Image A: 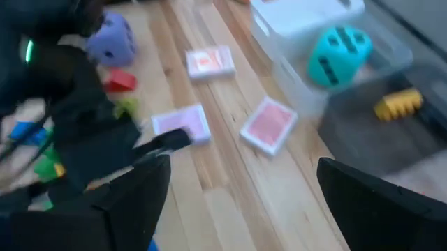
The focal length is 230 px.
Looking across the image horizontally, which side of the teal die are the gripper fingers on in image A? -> left
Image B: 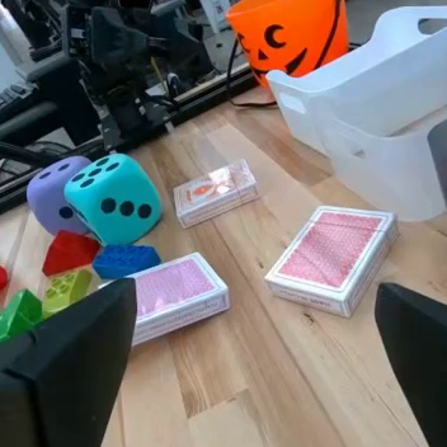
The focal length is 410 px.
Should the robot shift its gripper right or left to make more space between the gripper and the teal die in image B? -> right
